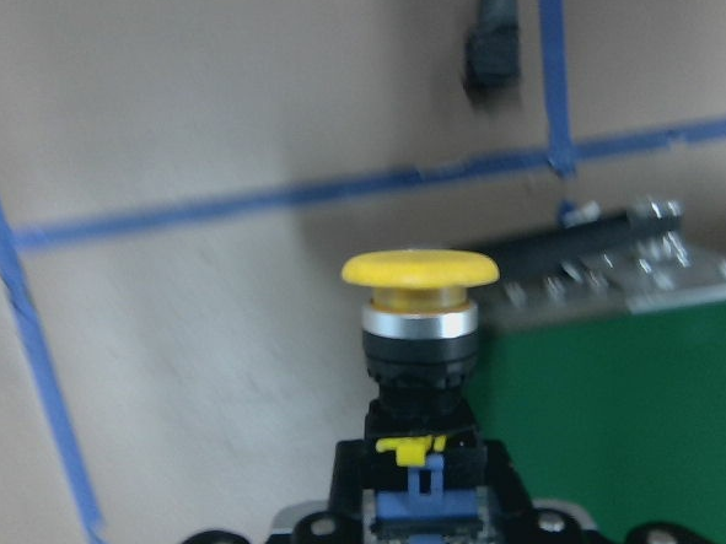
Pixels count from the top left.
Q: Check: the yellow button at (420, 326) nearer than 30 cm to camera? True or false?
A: true
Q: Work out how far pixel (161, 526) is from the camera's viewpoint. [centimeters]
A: 29.9 cm
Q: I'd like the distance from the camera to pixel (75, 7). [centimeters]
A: 22.0 cm
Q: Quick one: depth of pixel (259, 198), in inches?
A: 9.7 in
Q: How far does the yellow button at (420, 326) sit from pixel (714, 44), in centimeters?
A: 20.0 cm
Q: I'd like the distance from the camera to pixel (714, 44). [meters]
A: 0.235 m
